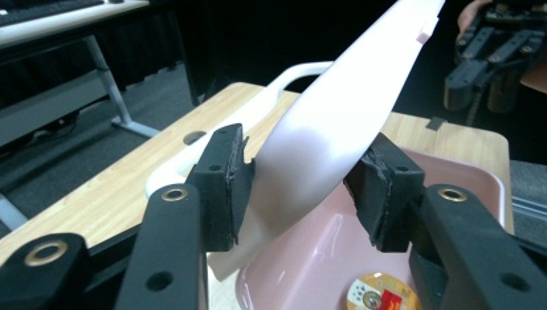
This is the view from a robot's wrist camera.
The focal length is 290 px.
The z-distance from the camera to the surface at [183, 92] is 85.8 in.
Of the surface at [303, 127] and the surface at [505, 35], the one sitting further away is the surface at [505, 35].
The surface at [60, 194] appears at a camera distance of 55.6 in.
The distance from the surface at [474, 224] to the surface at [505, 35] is 11.1 in.
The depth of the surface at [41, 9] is 50.3 in.
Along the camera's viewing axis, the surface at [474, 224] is 2.4 in out.
